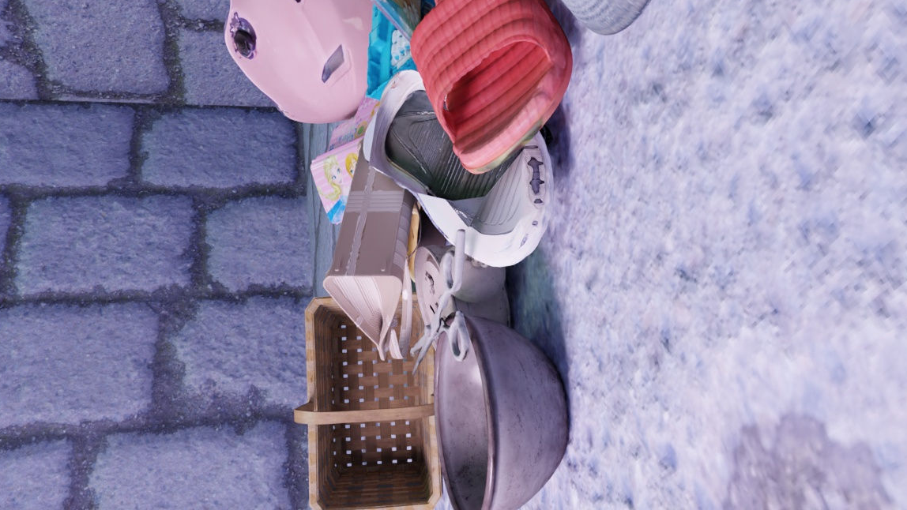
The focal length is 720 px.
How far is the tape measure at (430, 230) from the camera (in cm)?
75.7
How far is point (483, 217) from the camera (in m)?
0.528
